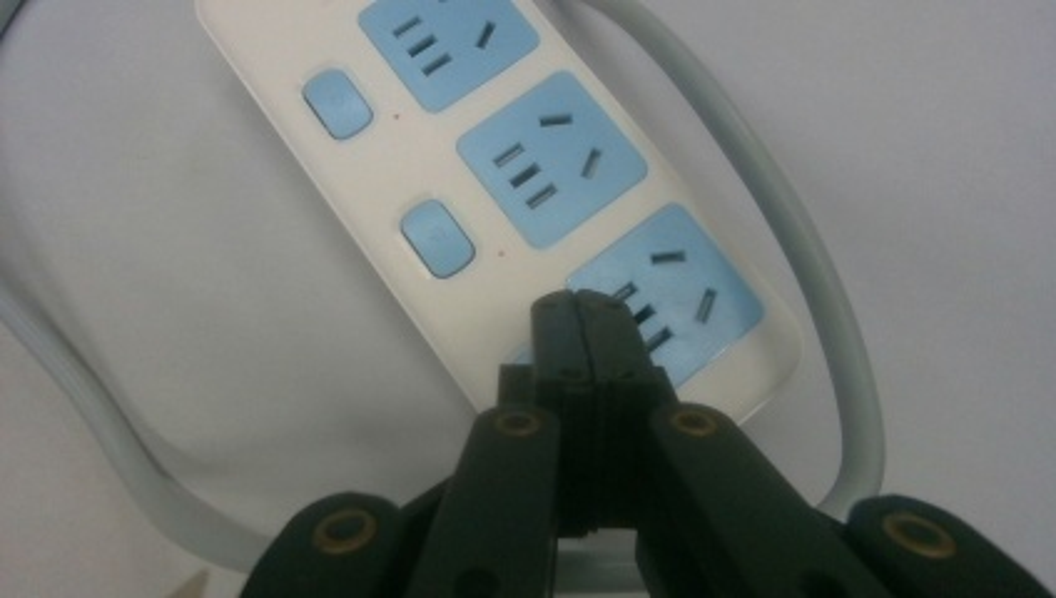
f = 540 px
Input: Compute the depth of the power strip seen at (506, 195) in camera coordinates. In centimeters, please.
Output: approximately 12.6 cm
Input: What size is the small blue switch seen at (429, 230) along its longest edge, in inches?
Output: approximately 0.7 in
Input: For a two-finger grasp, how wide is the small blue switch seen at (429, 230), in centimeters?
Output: approximately 1.1 cm
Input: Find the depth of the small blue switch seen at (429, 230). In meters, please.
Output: approximately 0.124 m
